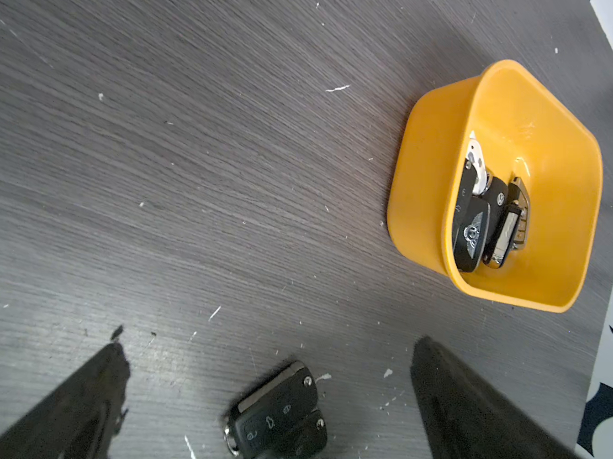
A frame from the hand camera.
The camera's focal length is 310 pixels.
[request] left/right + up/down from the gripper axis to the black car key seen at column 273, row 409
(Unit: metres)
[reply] right: 0.005, down: 0.126
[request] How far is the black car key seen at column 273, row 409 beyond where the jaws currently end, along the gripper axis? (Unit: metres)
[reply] 0.057
